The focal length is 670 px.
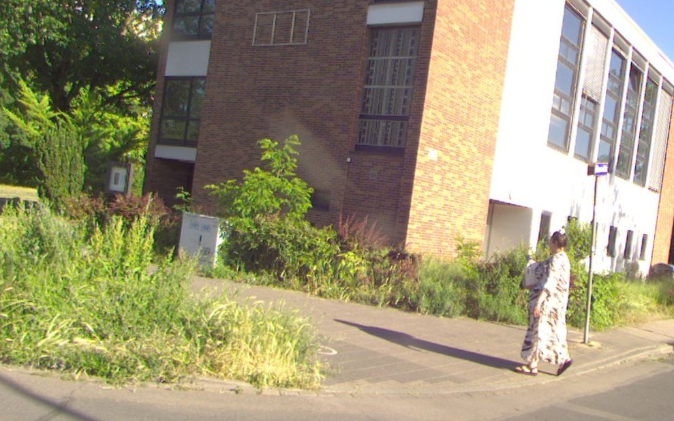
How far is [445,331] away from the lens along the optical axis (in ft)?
33.1

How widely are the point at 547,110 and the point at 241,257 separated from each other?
11.7m

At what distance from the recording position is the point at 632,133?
27.1m

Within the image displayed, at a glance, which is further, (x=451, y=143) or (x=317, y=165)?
(x=317, y=165)

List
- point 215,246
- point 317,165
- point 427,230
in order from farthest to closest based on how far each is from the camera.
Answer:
point 317,165 → point 427,230 → point 215,246

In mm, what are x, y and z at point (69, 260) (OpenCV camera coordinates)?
(-2407, 453, 6730)

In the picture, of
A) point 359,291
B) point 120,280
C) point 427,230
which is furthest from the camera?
point 427,230

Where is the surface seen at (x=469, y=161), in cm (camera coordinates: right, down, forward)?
(347, -125, 1731)

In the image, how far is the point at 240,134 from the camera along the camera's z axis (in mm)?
20013

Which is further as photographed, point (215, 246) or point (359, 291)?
point (215, 246)

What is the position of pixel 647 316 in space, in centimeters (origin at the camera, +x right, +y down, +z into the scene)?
(702, 230, 1427)

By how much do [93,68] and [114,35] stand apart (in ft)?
6.62

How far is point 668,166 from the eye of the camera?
100 feet

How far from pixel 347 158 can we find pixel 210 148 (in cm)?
537

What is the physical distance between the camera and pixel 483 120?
17.6m

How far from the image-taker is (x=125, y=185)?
1698cm

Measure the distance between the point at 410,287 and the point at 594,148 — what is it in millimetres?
15028

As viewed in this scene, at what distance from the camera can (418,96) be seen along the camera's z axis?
15.8 m

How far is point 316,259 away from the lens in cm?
1246

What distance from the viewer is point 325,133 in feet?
58.3

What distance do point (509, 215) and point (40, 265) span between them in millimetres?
16672

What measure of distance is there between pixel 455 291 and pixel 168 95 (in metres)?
17.3
